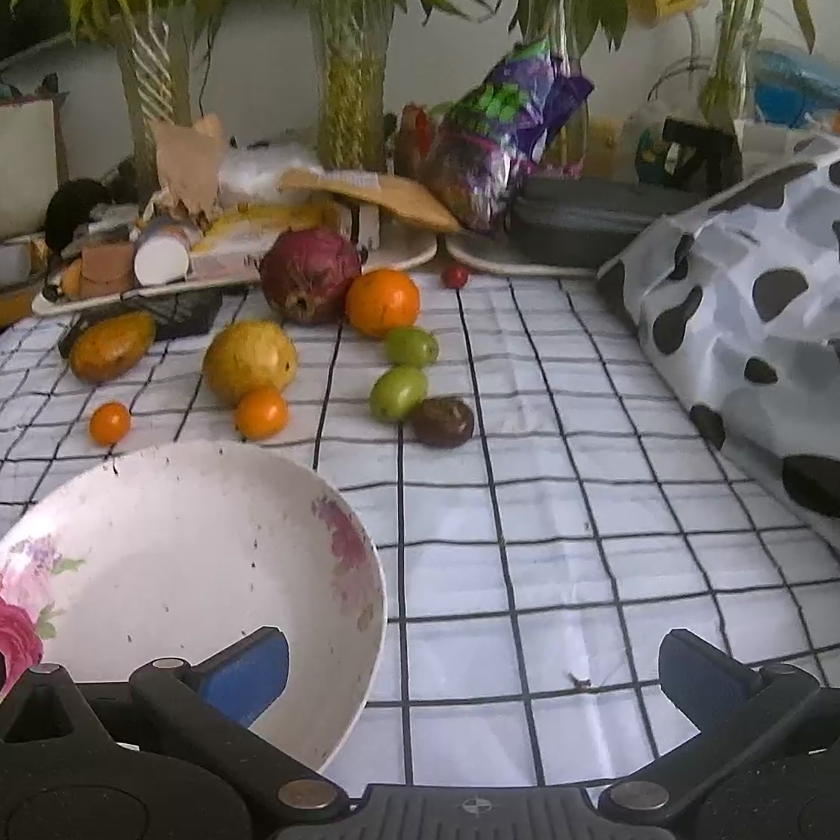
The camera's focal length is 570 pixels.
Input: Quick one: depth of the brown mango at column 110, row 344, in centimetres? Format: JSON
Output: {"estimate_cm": 34.0}
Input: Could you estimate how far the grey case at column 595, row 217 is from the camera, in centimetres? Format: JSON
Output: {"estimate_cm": 43.0}
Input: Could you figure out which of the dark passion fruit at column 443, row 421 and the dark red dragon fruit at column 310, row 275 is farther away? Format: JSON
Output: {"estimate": "dark red dragon fruit"}
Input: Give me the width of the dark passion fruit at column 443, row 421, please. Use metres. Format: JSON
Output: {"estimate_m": 0.038}
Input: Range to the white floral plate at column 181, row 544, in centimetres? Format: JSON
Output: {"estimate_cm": 24.7}
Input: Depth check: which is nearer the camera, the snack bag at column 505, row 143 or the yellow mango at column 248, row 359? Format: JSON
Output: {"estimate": "yellow mango"}
